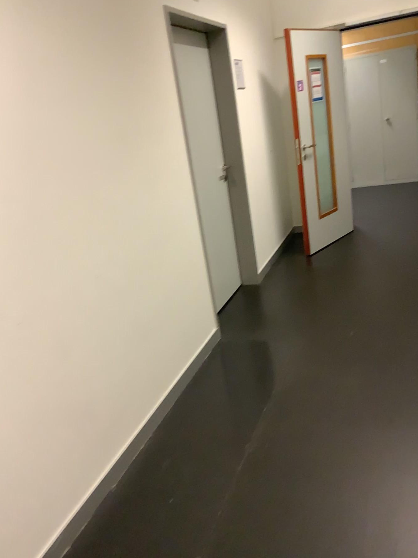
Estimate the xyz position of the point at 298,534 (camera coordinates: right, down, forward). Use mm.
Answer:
(308, 875, 1723)

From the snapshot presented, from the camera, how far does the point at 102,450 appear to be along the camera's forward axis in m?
2.10

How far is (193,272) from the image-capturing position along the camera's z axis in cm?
308

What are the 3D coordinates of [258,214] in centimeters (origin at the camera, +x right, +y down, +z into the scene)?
(45, -58, 441)

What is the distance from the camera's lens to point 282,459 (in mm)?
2094

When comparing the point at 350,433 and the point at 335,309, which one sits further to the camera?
the point at 335,309

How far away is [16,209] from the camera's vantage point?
5.39ft

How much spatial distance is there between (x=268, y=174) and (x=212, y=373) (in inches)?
97.9

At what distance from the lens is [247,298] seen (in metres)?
3.99

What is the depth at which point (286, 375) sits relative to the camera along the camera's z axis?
2.73 metres

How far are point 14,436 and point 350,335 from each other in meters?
2.10

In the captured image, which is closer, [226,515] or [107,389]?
[226,515]

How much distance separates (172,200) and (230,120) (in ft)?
4.63

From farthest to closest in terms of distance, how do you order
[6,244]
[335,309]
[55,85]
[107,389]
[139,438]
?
[335,309]
[139,438]
[107,389]
[55,85]
[6,244]

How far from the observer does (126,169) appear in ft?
7.61

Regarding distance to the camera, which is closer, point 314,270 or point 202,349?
point 202,349

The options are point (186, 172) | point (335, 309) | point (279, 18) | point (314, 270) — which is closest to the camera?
point (186, 172)

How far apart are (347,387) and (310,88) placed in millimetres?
3075

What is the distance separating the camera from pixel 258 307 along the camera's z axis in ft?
12.4

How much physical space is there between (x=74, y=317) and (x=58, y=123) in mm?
740

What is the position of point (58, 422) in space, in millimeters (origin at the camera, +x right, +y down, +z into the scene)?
(-553, 525, 1829)

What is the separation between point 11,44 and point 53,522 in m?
1.67

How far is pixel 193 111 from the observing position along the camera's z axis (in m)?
3.49
